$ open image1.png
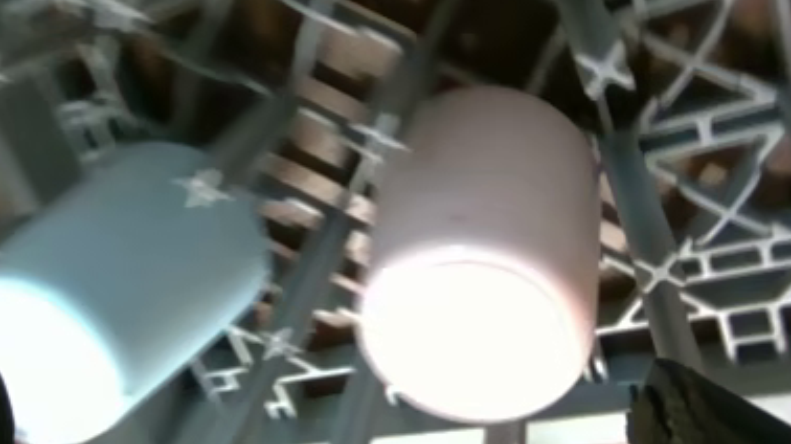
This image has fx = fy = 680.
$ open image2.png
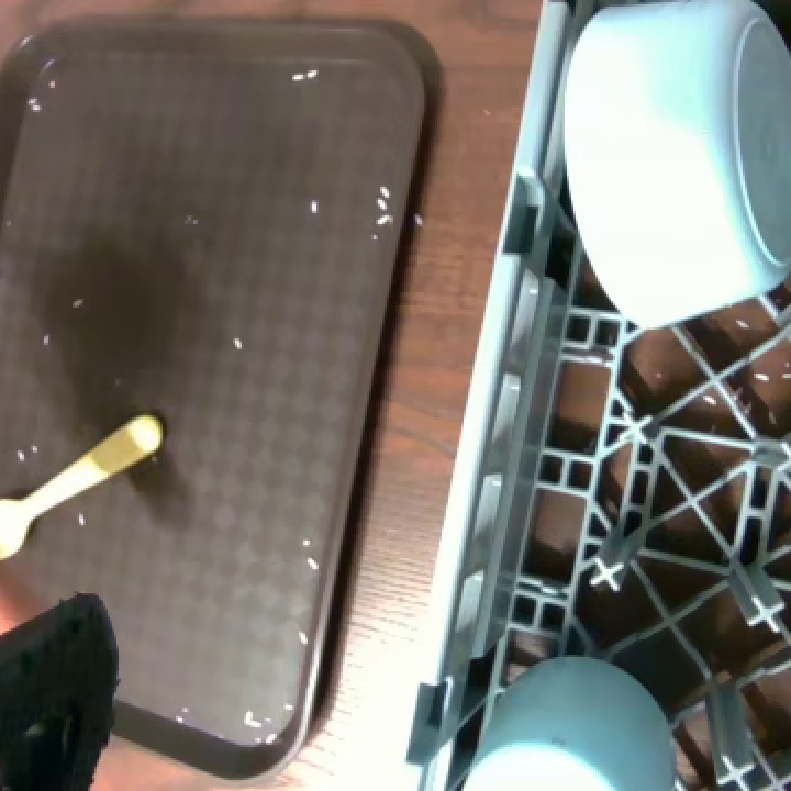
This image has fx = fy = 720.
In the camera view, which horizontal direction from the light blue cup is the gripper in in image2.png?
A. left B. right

A

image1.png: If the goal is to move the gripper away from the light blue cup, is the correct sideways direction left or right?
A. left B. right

B

